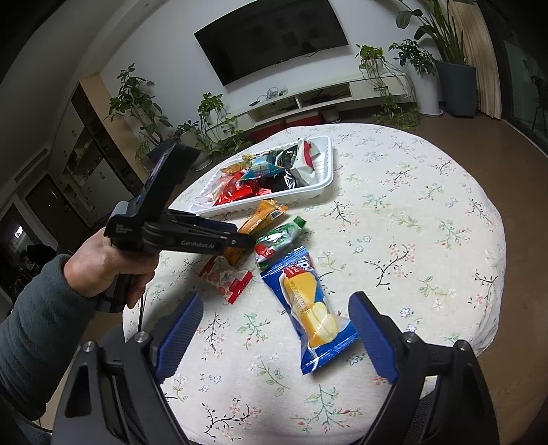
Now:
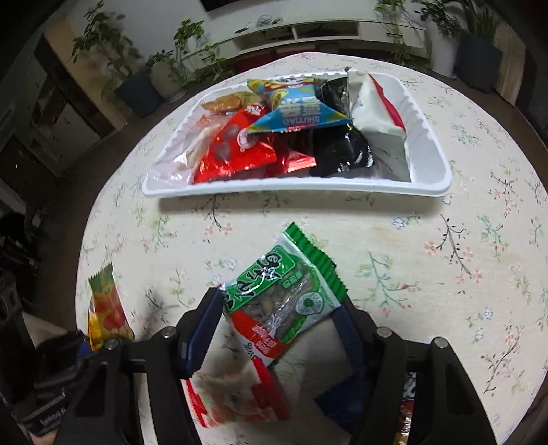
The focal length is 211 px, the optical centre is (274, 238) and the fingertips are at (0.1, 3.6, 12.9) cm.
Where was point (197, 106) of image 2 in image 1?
[218, 170]
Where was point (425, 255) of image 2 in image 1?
[320, 219]
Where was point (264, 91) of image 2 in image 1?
[248, 161]
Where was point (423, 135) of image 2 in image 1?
[325, 165]
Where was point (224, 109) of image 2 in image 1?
[232, 172]
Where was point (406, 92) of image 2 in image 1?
[329, 144]
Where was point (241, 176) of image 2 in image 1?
[236, 200]
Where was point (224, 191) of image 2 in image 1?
[228, 206]
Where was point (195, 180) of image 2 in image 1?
[216, 204]
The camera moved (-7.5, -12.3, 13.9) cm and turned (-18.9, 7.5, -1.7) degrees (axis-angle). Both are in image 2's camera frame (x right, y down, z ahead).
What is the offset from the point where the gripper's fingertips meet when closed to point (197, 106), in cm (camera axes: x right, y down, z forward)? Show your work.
Same point in image 1: (218, 170)
Lens distortion: too large to triangulate
Estimated depth: about 23.8 cm
Right of the camera: about -10.8 cm
Down from the camera: about -18.5 cm
From the fingertips = (right, down, depth) - fingertips = (-10.8, -18.5, 23.8) - (0.1, 3.6, 12.9) = (-10.9, -22.1, 10.9) cm
Would the fingertips close on that exact spot? no
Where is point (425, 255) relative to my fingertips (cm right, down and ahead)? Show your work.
Same point in image 1: (320, 219)
Lens distortion: too large to triangulate
Estimated depth: about 11.5 cm
Right of the camera: about 10.2 cm
Down from the camera: about 1.2 cm
From the fingertips = (right, down, depth) - fingertips = (10.2, 1.2, 11.5) - (0.1, 3.6, 12.9) = (10.1, -2.4, -1.4) cm
Would the fingertips close on that exact spot? no
